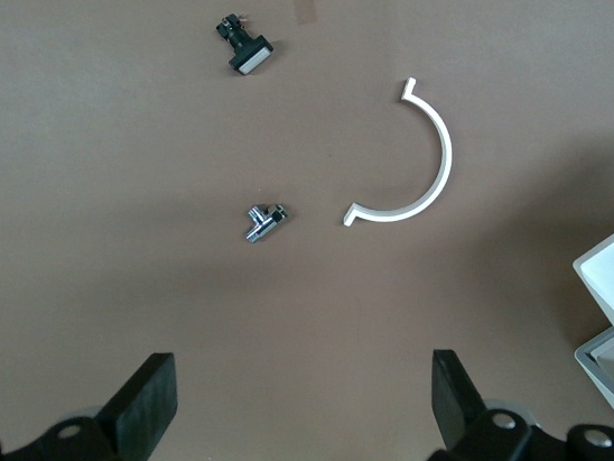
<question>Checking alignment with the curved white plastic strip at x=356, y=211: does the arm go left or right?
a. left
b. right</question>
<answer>b</answer>
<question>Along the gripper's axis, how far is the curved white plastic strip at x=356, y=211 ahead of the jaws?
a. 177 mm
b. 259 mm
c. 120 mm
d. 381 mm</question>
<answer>d</answer>
